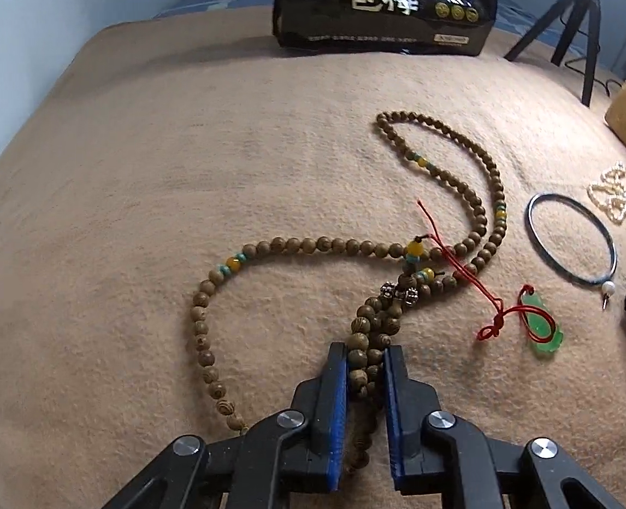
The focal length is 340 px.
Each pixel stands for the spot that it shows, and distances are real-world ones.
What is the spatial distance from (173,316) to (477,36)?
0.39 metres

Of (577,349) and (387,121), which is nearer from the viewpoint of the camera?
(577,349)

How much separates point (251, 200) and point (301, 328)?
0.07 metres

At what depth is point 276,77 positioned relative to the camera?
0.808 feet

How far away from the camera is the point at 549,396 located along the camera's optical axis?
0.11m

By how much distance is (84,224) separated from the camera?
0.16m

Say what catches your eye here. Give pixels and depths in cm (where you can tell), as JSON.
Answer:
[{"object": "tan blanket", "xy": [116, 197], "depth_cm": 17.1}, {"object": "long wooden bead necklace", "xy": [438, 170]}]

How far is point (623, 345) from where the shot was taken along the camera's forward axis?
0.382 feet

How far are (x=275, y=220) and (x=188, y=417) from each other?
0.315ft

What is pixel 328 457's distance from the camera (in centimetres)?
6.5

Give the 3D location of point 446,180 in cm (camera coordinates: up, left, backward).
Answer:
(4.3, -7.4, -17.7)

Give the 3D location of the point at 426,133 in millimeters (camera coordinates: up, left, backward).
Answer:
(82, -74, -206)

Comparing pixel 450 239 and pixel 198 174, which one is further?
pixel 198 174

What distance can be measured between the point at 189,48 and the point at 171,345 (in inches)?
12.47

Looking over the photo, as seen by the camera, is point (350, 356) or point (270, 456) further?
point (350, 356)

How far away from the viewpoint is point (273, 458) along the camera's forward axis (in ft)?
0.20

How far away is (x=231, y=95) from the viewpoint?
22.9 cm

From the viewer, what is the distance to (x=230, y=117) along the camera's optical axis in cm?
21.2
